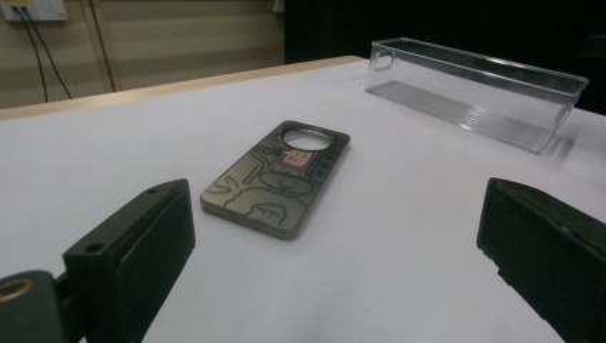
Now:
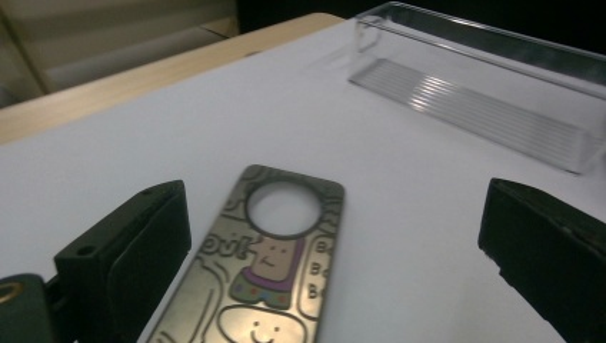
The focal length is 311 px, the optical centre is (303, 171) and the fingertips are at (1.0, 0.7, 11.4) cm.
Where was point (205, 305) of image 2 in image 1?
[252, 170]
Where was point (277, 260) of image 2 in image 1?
[299, 159]
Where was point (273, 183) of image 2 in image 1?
[301, 129]
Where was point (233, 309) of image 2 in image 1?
[269, 173]
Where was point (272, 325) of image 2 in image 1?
[292, 182]
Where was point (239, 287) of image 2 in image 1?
[274, 166]
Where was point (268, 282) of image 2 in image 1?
[292, 166]
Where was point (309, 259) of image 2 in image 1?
[320, 161]
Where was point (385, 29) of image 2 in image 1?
[396, 54]
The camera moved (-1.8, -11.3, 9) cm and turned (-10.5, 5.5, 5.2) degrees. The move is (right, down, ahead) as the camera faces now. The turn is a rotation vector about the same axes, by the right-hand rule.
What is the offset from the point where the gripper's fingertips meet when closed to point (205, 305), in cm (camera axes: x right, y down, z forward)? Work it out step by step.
Same point in image 1: (252, 170)
Lens distortion: small
Corrected for the turn = (252, 170) rotated by (10.5, -5.5, -5.2) degrees = (217, 118)
Disparity in y = 118 - 305 = -187 px
Pixels from centre = 118 - 171 = -53 px
Depth = (focal length * move down - pixels from centre * move ahead) / disparity = (311 * (-11.3) - (-53) * 9) / (-187) = (-3514.3 - (-477)) / (-187) = -3037.3 / (-187) = 16.2 cm
Right of the camera = (x - centre x) * depth / focal length = (205 - 303) * 16.2 / 311 = -5.1 cm
Down from the camera = (y - centre y) * depth / focal length = (305 - 171) * 16.2 / 311 = 7.0 cm
Offset = (right, down, depth) - fingertips = (-5.1, 7.0, 16.2) - (1.0, 0.7, 11.4) = (-6.1, 6.3, 4.8) cm
Is that point where the fingertips would close? no
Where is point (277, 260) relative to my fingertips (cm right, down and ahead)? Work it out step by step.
Same point in image 1: (299, 159)
Lens distortion: small
Corrected for the turn = (299, 159) rotated by (10.5, -5.5, -5.2) degrees = (265, 102)
Disparity in y = 102 - 260 = -158 px
Pixels from centre = 102 - 171 = -69 px
Depth = (focal length * move down - pixels from centre * move ahead) / disparity = (311 * (-11.3) - (-69) * 9) / (-158) = (-3514.3 - (-621)) / (-158) = -2893.3 / (-158) = 18.3 cm
Right of the camera = (x - centre x) * depth / focal length = (277 - 303) * 18.3 / 311 = -1.5 cm
Down from the camera = (y - centre y) * depth / focal length = (260 - 171) * 18.3 / 311 = 5.2 cm
Offset = (right, down, depth) - fingertips = (-1.5, 5.2, 18.3) - (1.0, 0.7, 11.4) = (-2.5, 4.5, 6.9) cm
Is that point where the fingertips would close? no
